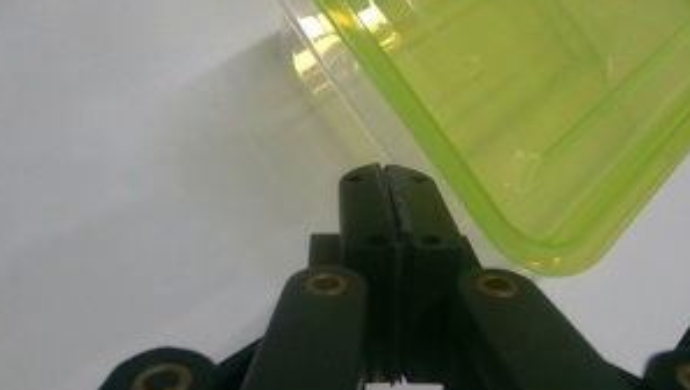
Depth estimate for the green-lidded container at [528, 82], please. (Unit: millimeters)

~186 millimeters.

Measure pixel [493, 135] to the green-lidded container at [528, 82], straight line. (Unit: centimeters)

~2.9 centimeters.

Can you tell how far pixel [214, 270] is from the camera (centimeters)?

~12.8 centimeters.

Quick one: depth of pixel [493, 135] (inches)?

~6.9 inches.

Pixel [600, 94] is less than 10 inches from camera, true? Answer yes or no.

Yes.

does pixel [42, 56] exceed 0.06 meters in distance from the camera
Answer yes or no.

Yes.

